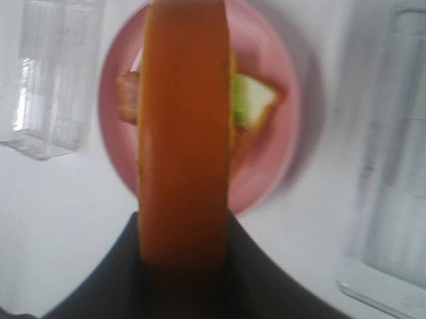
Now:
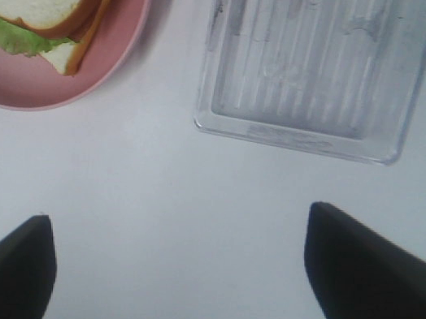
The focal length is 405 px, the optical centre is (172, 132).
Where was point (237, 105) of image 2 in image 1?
[392, 260]
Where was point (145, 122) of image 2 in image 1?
[288, 259]
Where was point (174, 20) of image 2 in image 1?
[322, 164]
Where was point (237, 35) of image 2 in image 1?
[392, 187]
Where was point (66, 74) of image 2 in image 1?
hidden
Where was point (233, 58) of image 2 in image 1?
[388, 210]
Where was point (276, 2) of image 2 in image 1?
out of view
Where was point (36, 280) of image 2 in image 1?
on the gripper
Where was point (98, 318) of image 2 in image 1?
out of view
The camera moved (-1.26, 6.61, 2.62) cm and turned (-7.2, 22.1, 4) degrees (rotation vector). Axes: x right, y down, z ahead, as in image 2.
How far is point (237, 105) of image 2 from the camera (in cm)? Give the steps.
Match in image 1: (392, 260)
Lens distortion: small
With the camera's turn undone = (392, 260) rotated by (7.2, -22.1, -4) degrees = (220, 186)
Shift in y = 186 - 105 = 81 px
Pixels from centre = 186 - 132 = 54 px
Depth = (focal length * move down - pixels from centre * move ahead) / shift = (405 * 6.61 - 54 * 2.62) / 81 = (2677.05 - 141.48) / 81 = 2535.57 / 81 = 31.3 cm
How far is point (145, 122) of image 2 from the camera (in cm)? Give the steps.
Match in image 1: (288, 259)
Lens distortion: small
With the camera's turn undone = (288, 259) rotated by (7.2, -22.1, -4) degrees = (134, 198)
Shift in y = 198 - 122 = 76 px
Pixels from centre = 198 - 132 = 66 px
Depth = (focal length * move down - pixels from centre * move ahead) / shift = (405 * 6.61 - 66 * 2.62) / 76 = (2677.05 - 172.92) / 76 = 2504.13 / 76 = 32.9 cm
